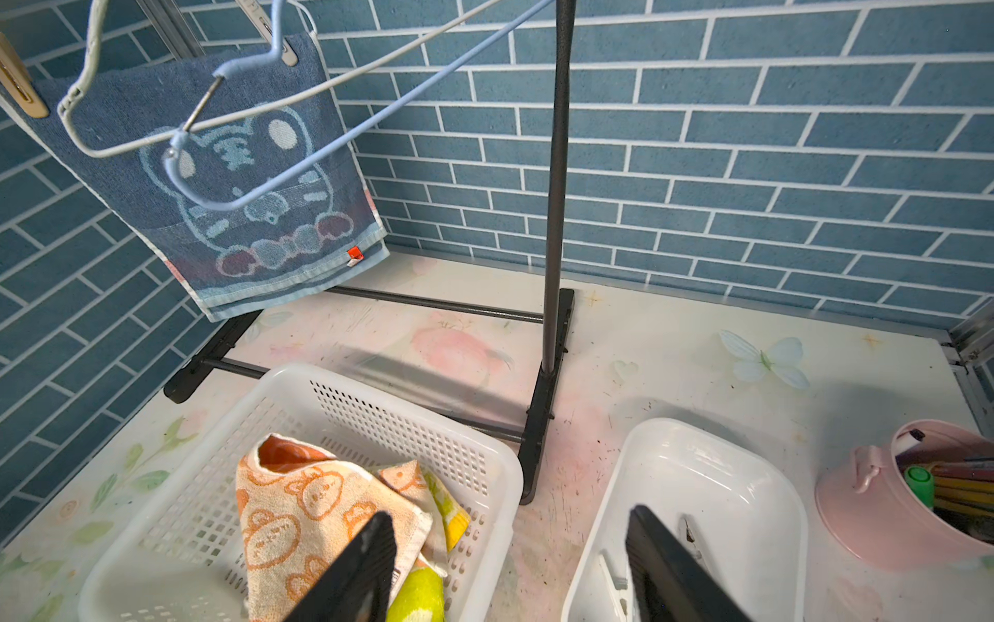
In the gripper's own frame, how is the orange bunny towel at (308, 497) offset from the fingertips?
Left: 8.0 inches, down: 8.8 inches and forward: 7.2 inches.
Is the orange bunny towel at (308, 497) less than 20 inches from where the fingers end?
Yes.
